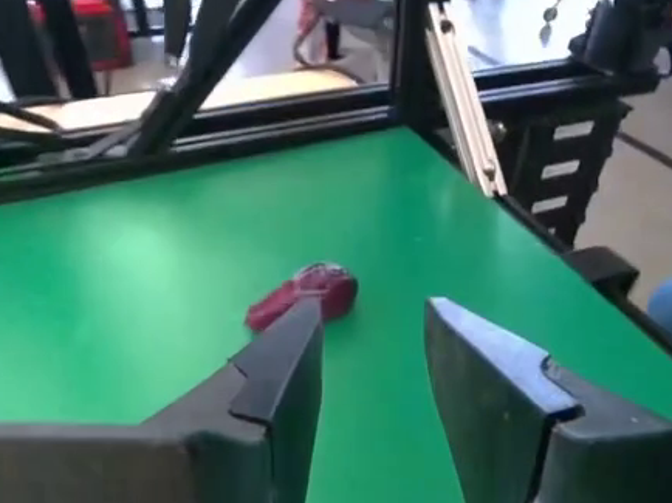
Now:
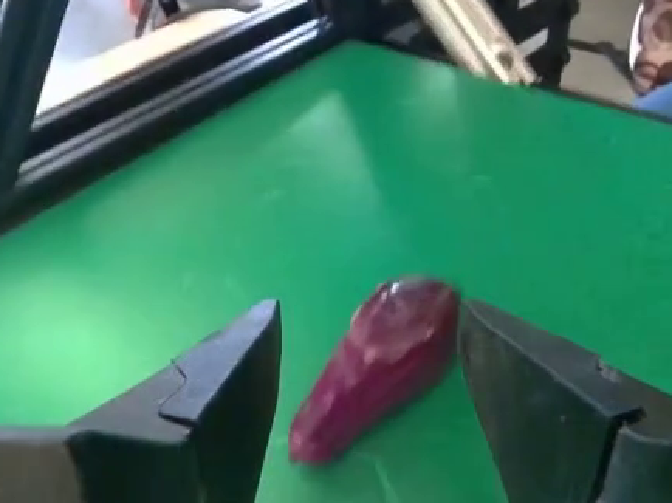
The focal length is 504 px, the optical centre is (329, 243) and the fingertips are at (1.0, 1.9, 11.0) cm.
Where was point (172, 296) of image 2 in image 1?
[228, 252]
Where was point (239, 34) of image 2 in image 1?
[341, 98]
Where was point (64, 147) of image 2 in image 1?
[207, 137]
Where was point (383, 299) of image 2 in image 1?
[317, 268]
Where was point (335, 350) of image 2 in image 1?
[280, 286]
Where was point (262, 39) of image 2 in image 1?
[354, 106]
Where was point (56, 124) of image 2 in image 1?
[209, 120]
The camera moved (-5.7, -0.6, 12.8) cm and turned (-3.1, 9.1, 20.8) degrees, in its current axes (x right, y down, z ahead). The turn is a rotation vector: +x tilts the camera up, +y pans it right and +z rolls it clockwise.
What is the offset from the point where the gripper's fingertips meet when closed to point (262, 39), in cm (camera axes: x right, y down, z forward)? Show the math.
Match in image 1: (354, 106)
Lens distortion: small
Corrected for the turn = (354, 106) rotated by (3.1, -9.1, -20.8) degrees = (218, 90)
Disparity in y = 90 - 39 = 51 px
Pixels from centre = 90 - 243 = -153 px
Depth = (focal length * move down - pixels from centre * move ahead) / disparity = (504 * (-0.6) - (-153) * 12.8) / 51 = (-302.4 - (-1958.4)) / 51 = 1656 / 51 = 32.5 cm
Right of the camera = (x - centre x) * depth / focal length = (262 - 329) * 32.5 / 504 = -4.3 cm
Down from the camera = (y - centre y) * depth / focal length = (39 - 243) * 32.5 / 504 = -13.2 cm
From the fingertips = (right, down, depth) - fingertips = (-4.3, -13.2, 32.5) - (1.0, 1.9, 11.0) = (-5.3, -15.1, 21.5) cm
Between the fingers? no
